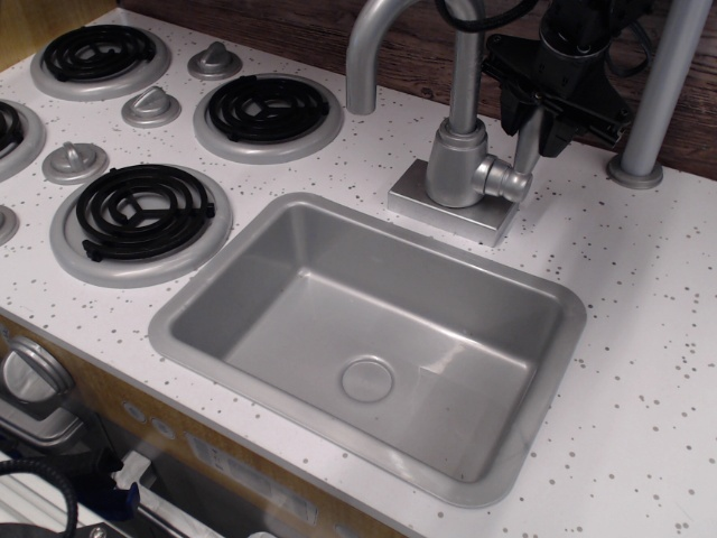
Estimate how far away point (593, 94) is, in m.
0.416
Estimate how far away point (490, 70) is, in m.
0.451
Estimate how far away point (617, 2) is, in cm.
33.6
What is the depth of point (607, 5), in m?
0.349
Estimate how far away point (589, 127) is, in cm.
43.0
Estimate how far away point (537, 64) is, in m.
0.409
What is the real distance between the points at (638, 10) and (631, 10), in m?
0.009
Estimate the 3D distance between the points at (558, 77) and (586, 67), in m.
0.016
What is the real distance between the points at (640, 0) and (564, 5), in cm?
3.8
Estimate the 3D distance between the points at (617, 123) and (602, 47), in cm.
5.5
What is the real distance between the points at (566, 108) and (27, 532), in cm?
37.2
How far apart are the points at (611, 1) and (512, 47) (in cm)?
8.9
